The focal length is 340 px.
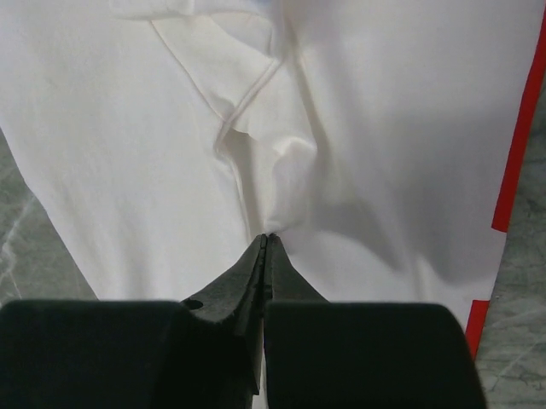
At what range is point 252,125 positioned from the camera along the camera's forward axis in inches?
5.69

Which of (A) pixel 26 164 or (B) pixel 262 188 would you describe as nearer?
(B) pixel 262 188

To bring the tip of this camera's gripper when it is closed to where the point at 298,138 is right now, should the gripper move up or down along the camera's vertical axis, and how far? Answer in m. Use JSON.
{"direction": "up", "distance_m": 0.046}

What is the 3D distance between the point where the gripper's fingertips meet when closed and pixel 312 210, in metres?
0.027

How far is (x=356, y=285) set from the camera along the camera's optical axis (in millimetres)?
172

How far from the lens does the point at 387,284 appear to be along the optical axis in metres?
0.165

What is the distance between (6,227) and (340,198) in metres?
0.242

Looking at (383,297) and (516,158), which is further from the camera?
(383,297)

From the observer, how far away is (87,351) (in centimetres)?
3.1

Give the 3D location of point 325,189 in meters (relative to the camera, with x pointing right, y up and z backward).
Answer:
(0.021, 0.006, -0.152)

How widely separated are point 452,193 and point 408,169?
0.79 inches

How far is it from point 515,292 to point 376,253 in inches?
2.45

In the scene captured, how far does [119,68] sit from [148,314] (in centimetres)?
15.0

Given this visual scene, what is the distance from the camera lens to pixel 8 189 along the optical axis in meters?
0.218

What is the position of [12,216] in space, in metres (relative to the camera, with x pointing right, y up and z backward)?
(-0.186, -0.009, -0.231)

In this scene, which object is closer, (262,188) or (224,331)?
(224,331)

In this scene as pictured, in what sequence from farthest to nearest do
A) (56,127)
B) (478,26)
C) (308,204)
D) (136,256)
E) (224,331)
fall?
(136,256)
(56,127)
(308,204)
(478,26)
(224,331)

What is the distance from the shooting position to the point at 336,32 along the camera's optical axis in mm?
122

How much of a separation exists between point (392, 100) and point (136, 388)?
0.411ft

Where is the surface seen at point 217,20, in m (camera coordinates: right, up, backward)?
(-0.024, 0.070, -0.127)

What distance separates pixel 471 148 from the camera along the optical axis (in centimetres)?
12.5

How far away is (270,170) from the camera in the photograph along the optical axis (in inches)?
6.01

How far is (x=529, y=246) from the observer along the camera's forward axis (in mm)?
137

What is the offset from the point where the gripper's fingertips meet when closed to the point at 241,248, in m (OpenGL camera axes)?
(-0.015, -0.006, -0.028)

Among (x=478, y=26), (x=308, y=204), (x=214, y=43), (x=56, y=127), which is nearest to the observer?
(x=478, y=26)

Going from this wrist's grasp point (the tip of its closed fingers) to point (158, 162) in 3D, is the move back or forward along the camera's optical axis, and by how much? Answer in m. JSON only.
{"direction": "forward", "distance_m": 0.020}

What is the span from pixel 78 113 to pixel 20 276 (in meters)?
0.173
